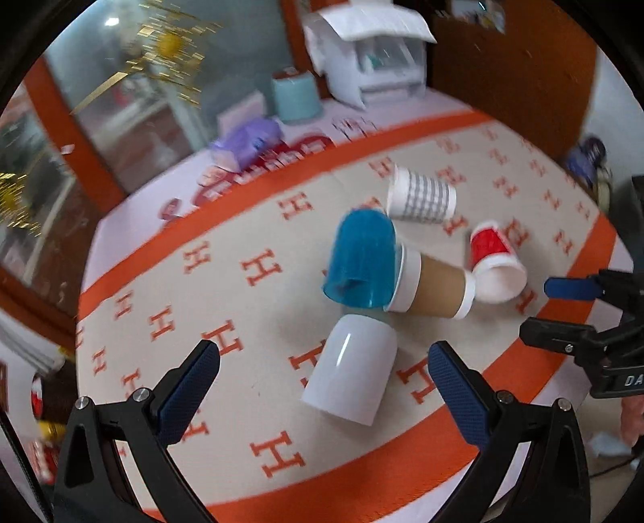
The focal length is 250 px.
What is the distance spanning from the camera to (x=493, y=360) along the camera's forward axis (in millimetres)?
216

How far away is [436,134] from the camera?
1.457 feet

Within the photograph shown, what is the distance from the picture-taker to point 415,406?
21.1 centimetres

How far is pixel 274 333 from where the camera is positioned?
27.5cm

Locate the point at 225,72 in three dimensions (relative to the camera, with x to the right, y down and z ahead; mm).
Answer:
(-248, -523, 452)

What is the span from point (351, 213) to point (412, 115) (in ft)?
1.443

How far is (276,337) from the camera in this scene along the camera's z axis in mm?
272

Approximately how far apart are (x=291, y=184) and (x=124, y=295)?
363 millimetres

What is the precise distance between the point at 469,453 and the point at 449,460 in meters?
0.023

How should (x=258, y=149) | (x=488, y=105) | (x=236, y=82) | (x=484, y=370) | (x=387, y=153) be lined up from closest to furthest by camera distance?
(x=484, y=370), (x=387, y=153), (x=258, y=149), (x=236, y=82), (x=488, y=105)

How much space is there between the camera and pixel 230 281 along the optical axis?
0.321m

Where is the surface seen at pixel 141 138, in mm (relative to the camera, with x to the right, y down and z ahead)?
(-479, -360, 461)

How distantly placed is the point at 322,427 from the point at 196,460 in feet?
0.532

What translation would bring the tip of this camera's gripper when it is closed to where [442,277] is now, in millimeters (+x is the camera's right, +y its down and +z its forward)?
(115, -30, 84)

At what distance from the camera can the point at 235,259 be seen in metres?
0.338

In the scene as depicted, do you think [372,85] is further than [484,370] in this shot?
Yes

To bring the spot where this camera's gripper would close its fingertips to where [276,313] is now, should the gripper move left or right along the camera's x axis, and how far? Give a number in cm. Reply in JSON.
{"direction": "left", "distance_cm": 5.2}

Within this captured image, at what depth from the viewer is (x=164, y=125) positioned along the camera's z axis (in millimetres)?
475

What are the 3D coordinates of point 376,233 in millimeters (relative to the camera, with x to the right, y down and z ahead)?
(59, -42, 259)

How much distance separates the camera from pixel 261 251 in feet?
1.108

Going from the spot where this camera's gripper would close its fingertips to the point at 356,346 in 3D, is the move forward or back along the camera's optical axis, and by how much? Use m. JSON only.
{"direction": "forward", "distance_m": 0.069}

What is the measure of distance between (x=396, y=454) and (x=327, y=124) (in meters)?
0.625

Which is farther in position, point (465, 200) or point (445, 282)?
point (465, 200)

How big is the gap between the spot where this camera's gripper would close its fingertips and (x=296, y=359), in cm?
14.1

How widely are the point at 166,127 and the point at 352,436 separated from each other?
761 millimetres

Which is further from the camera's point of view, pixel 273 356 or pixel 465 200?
pixel 465 200

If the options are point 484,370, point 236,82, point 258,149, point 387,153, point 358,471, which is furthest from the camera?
point 236,82
